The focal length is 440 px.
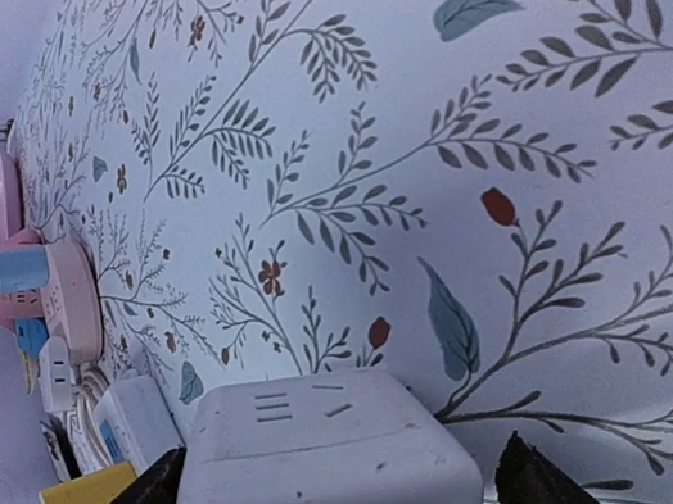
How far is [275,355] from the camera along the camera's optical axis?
0.156 meters

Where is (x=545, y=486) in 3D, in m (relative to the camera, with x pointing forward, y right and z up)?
(0.070, 0.041, -0.046)

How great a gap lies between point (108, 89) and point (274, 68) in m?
0.169

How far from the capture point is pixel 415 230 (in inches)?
4.39

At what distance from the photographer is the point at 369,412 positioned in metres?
0.095

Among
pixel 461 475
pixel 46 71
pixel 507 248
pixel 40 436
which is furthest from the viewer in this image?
pixel 40 436

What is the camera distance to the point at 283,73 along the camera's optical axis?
0.447ft

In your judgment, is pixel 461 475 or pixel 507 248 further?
pixel 507 248

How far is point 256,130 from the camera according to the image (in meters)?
0.148

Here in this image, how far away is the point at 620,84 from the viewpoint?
73 mm

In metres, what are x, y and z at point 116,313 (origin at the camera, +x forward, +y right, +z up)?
(0.269, -0.149, -0.042)

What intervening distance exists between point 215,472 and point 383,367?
0.206ft

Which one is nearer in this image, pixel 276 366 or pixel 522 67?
pixel 522 67

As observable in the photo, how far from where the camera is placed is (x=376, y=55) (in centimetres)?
11.2

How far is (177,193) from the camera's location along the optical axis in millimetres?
191

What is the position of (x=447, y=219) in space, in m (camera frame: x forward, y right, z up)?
(0.105, 0.027, 0.008)

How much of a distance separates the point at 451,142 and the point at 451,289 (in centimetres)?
3.6

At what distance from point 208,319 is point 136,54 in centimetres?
15.3

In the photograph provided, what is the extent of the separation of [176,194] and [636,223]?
178mm

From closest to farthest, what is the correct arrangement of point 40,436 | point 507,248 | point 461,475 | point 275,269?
point 461,475 → point 507,248 → point 275,269 → point 40,436

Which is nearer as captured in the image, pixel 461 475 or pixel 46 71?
pixel 461 475

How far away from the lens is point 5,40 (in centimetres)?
41.7

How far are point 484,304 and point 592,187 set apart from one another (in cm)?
3.8
